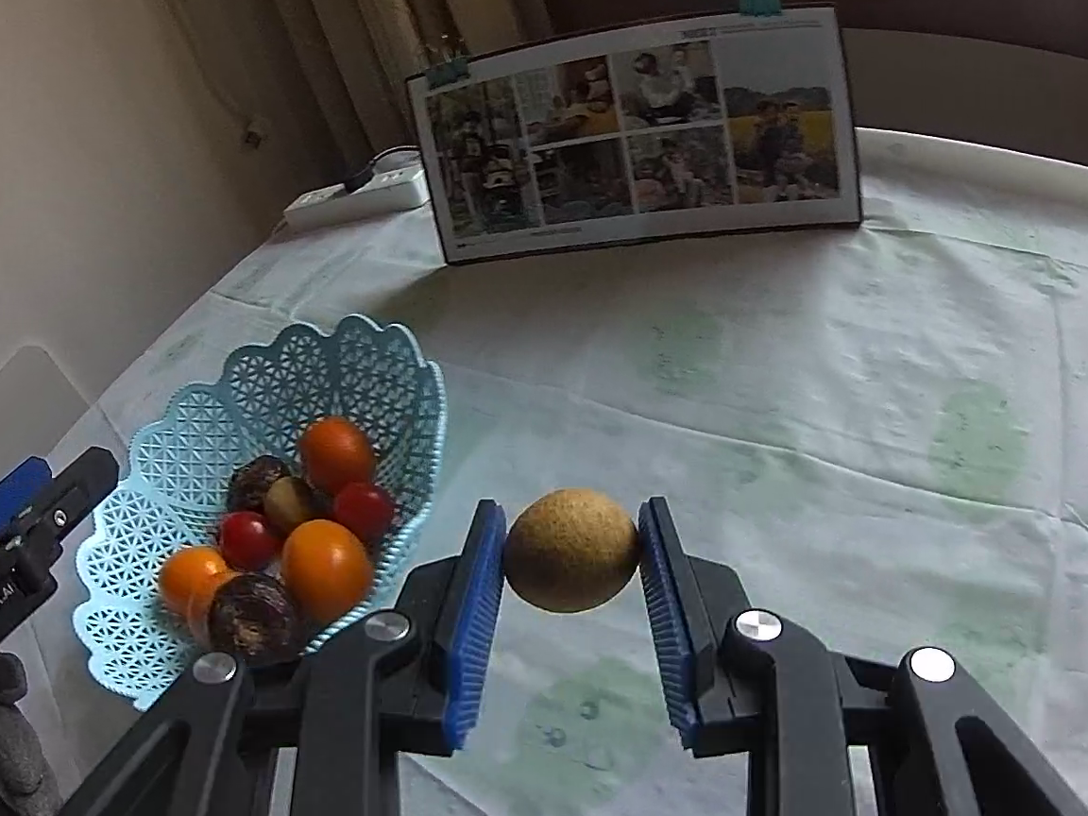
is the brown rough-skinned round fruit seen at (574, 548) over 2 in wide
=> No.
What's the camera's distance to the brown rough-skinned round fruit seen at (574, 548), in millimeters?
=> It's about 110 mm away.
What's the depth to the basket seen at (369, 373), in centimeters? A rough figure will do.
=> Approximately 28 cm.
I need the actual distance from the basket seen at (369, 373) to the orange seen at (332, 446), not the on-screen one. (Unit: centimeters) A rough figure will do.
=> Around 5 cm, point to point.
